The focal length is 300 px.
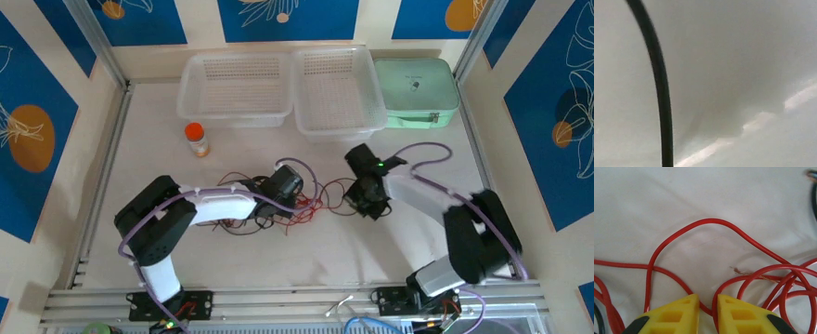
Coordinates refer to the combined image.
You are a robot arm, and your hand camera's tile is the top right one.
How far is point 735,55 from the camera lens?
9.6 centimetres

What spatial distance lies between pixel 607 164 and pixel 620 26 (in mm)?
57

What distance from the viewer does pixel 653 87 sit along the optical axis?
0.332ft

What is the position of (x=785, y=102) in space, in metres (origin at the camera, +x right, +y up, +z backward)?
(0.026, -0.006, -0.102)

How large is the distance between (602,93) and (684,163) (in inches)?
1.61

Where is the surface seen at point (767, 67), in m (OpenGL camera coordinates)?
(0.019, 0.005, -0.098)

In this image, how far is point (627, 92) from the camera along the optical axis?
0.102 meters

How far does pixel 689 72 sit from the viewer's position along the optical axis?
0.099m

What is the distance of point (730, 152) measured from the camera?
11.0cm

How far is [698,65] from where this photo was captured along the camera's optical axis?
98mm

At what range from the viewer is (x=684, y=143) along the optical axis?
110 mm

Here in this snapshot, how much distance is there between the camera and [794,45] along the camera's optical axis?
3.73 inches

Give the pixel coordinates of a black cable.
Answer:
[651, 44]
